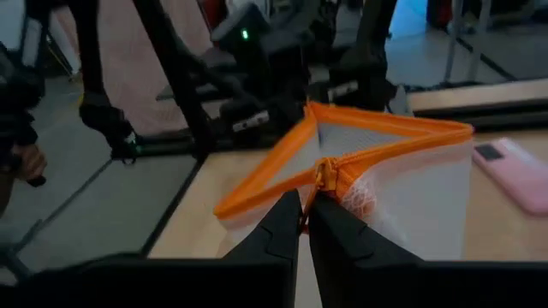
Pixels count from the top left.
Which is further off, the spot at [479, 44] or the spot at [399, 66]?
The spot at [399, 66]
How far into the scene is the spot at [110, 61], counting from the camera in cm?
215 centimetres
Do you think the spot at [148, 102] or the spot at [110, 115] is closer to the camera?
The spot at [110, 115]
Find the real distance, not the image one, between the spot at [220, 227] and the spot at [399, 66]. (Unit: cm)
306 centimetres
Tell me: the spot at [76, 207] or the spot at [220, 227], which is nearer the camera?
The spot at [220, 227]
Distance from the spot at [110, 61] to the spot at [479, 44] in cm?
287 centimetres
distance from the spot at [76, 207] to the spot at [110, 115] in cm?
179 centimetres
